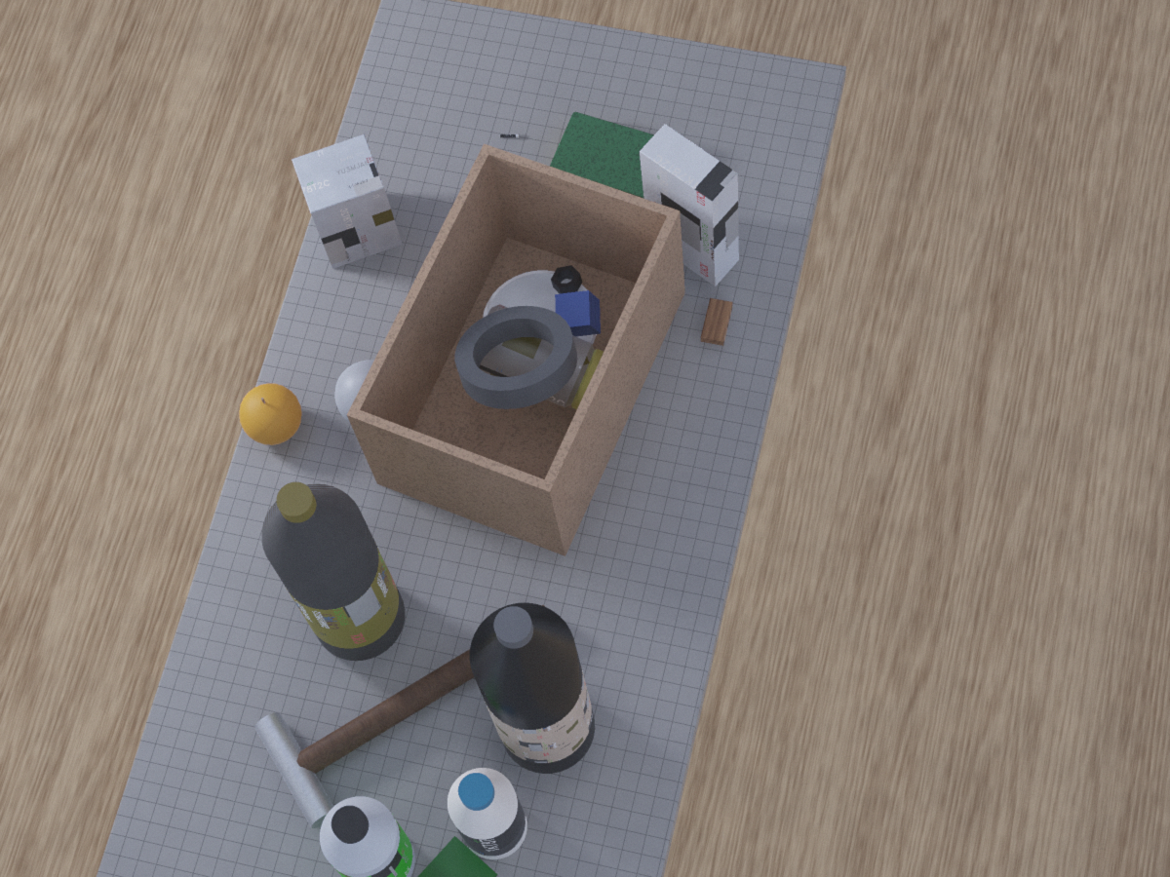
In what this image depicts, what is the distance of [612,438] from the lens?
2057 mm

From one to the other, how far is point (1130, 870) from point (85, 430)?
155.0cm

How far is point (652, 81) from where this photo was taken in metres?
2.24

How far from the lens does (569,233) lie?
2.10m

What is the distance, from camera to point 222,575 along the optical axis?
2.06m

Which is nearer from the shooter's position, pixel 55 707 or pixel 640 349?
pixel 640 349

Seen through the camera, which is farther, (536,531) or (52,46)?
(52,46)

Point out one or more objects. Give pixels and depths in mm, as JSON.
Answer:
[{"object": "box", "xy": [695, 200], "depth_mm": 2001}, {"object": "bottle", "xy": [366, 840], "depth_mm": 1813}]

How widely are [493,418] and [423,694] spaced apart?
29.0 centimetres

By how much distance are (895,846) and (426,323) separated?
3.634 feet

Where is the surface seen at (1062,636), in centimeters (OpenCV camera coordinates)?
(63.2, 26.3, 283.9)

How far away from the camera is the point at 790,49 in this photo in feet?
10.56

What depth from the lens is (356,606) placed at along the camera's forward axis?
188.6 centimetres

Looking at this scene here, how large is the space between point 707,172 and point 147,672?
1.29 metres

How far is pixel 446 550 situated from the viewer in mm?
2052

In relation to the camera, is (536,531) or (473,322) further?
(473,322)

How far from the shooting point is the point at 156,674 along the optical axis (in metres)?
2.91

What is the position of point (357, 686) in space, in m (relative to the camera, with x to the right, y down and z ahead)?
(-0.213, 0.232, 2.006)
